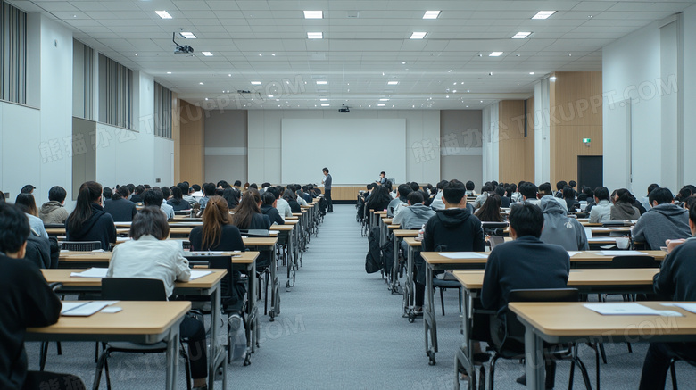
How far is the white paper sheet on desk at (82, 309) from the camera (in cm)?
236.9
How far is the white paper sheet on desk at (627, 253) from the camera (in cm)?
412.1
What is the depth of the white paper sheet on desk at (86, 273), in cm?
337.9
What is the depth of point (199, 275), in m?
3.276
